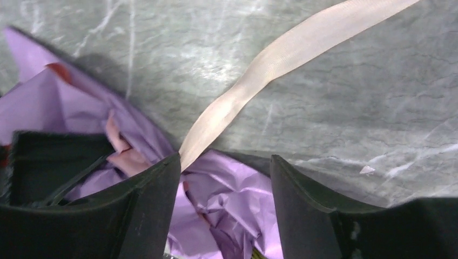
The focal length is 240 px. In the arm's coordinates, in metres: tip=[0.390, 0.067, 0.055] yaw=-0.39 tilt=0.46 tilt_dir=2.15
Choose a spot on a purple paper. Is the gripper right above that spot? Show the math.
Purple paper: at (239, 187)
Going straight down, the gripper lands at: (248, 120)
Offset right in the image ≈ 0.003 m
Offset up in the image ≈ -0.049 m
Image right, in the arm's axes = (cos(yaw), sin(yaw)) = (cos(-0.39), sin(-0.39)) = (0.925, -0.380)
Image up, in the arm's axes = (-sin(yaw), cos(yaw)) = (0.380, 0.925)
Move = offset right × image right + offset up × image up = 0.003 × (0.925, -0.380) + (-0.049) × (0.380, 0.925) = (-0.016, -0.046) m
Goal = tip + move = (0.390, 0.067) + (-0.016, -0.046) = (0.374, 0.021) m
Distance to move = √((-0.016)² + (-0.046)²) = 0.049 m
Lined up (within 0.02 m)? 0.049 ≥ 0.02, so no
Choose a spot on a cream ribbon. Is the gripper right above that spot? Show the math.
Cream ribbon: at (331, 26)
Going straight down, the gripper lands at: (248, 120)
Offset right in the image ≈ 0.046 m
Offset up in the image ≈ 0.073 m
Image right, in the arm's axes = (cos(yaw), sin(yaw)) = (cos(-0.39), sin(-0.39)) = (0.925, -0.380)
Image up, in the arm's axes = (-sin(yaw), cos(yaw)) = (0.380, 0.925)
Move = offset right × image right + offset up × image up = 0.046 × (0.925, -0.380) + 0.073 × (0.380, 0.925) = (0.070, 0.050) m
Goal = tip + move = (0.390, 0.067) + (0.070, 0.050) = (0.460, 0.117) m
Distance to move = √(0.070² + 0.050²) = 0.086 m
Lined up (within 0.02 m)? 0.086 ≥ 0.02, so no
